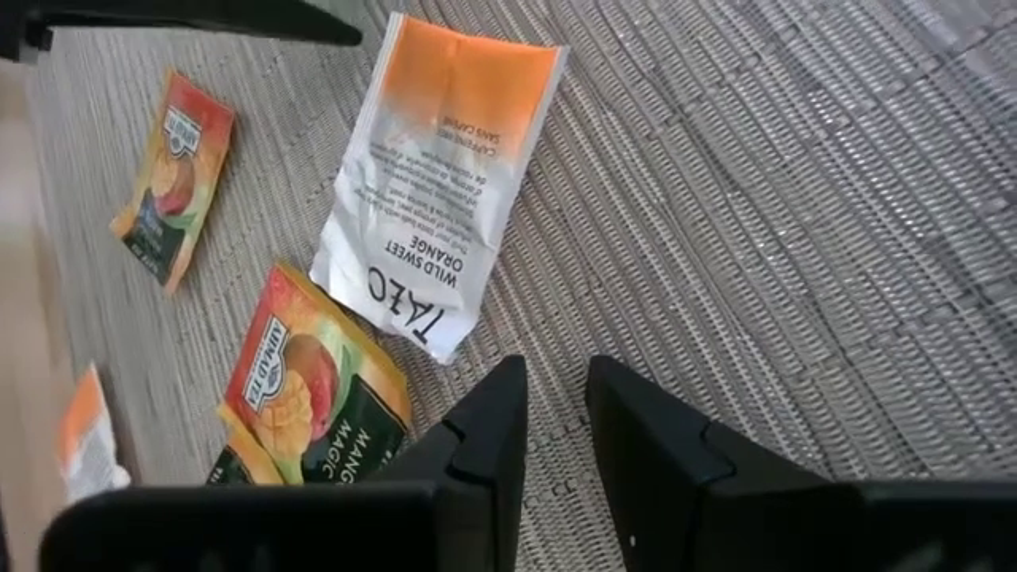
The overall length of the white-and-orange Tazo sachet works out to 7.9 centimetres.
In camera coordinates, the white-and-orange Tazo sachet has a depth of 13.2 centimetres.
